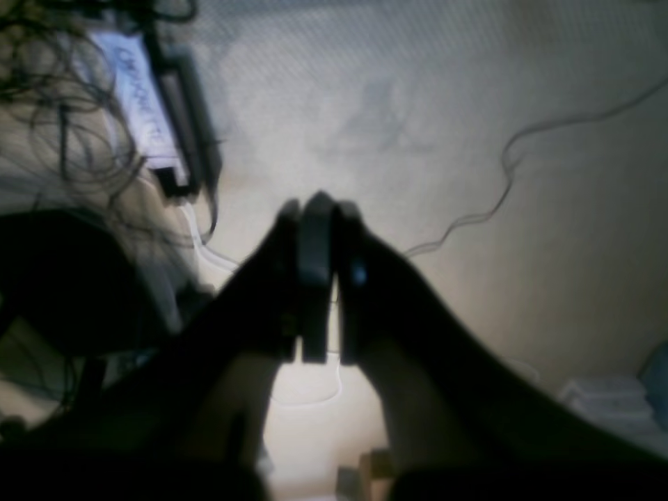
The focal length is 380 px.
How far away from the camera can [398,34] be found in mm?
264

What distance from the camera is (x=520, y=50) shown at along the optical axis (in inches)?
10.95

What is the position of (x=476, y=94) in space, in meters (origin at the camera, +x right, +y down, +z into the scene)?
(0.109, -0.119, 0.294)

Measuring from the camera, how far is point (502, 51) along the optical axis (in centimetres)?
27.7

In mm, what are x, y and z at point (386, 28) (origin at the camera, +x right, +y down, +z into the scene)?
(36, -151, 260)

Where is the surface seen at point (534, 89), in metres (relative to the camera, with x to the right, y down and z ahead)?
(0.154, -0.124, 0.296)

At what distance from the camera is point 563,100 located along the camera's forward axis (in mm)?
303

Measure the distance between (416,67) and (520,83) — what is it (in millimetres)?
83

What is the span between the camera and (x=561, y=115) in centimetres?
31.1

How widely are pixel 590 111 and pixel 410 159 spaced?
0.148 m

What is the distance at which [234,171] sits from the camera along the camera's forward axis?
30.9 cm

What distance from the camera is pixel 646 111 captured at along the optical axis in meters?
0.317

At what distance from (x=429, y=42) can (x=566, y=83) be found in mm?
117

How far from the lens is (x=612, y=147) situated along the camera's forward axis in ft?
1.092

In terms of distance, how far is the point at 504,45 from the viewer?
0.275m
